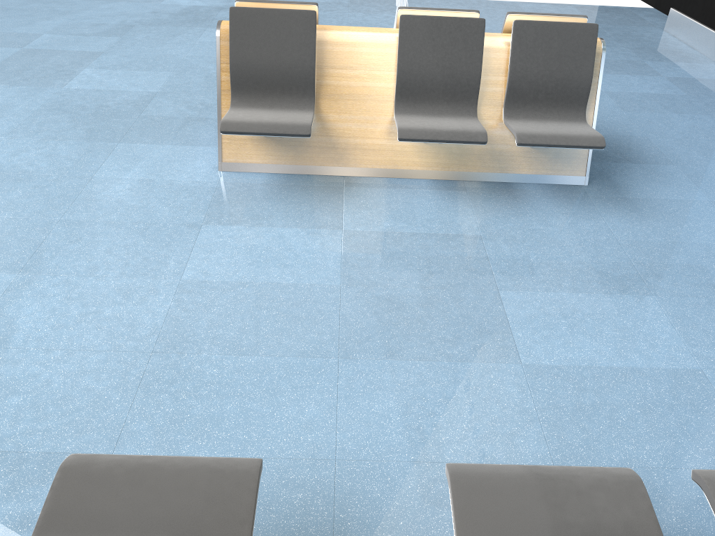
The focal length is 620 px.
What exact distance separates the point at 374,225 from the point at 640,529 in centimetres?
213

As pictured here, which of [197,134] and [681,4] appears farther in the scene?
[681,4]

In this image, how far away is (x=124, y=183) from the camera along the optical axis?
359 centimetres

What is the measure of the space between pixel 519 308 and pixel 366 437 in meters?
1.03

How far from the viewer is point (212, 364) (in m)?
2.41

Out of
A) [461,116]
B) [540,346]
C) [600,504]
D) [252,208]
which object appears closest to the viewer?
[600,504]

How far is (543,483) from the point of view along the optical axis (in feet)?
5.06

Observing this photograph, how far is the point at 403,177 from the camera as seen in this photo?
381cm

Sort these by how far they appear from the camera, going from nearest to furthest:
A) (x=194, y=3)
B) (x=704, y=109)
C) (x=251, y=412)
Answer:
1. (x=251, y=412)
2. (x=704, y=109)
3. (x=194, y=3)

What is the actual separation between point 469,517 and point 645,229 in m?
2.50

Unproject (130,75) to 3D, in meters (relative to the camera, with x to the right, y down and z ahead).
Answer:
(-1.89, -1.61, 5.15)

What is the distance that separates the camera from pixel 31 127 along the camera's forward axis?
4.19 meters

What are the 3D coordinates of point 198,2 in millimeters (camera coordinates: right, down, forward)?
(-1897, -3172, 7394)

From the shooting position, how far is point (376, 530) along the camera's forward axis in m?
1.87

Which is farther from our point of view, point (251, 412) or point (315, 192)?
point (315, 192)

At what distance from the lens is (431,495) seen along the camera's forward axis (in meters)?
1.97

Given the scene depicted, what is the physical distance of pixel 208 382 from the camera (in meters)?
2.33

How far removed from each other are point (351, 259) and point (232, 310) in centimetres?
67

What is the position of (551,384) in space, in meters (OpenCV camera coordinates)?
(0.76, 0.45, 2.40)

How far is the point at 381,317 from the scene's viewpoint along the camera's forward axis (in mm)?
2696

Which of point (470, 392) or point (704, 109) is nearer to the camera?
point (470, 392)

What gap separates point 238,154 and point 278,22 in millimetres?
793

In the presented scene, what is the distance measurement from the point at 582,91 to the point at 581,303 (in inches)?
58.1
